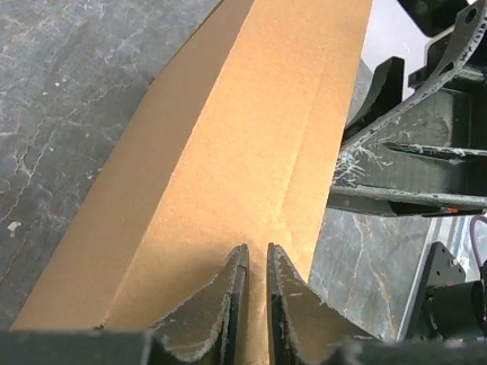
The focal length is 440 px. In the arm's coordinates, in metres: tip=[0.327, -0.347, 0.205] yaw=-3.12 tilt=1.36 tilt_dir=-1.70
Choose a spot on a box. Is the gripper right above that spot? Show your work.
Box: at (221, 165)
Spot straight below the gripper: (254, 258)
Error right in the picture ≈ -0.005 m
Error up in the picture ≈ 0.043 m
Picture right, in the arm's axes = (cos(yaw), sin(yaw)) = (cos(-3.12), sin(-3.12)) = (-1.000, -0.022)
Picture up, in the arm's axes = (-sin(yaw), cos(yaw)) = (0.022, -1.000)
Move = error right × picture right + error up × picture up = -0.005 × (-1.000, -0.022) + 0.043 × (0.022, -1.000) = (0.006, -0.043) m
Goal = tip + move = (0.327, -0.347) + (0.006, -0.043) = (0.333, -0.390) m
Length of the move = √(0.006² + (-0.043)²) = 0.043 m
Lined up (within 0.02 m)? 0.043 ≥ 0.02, so no
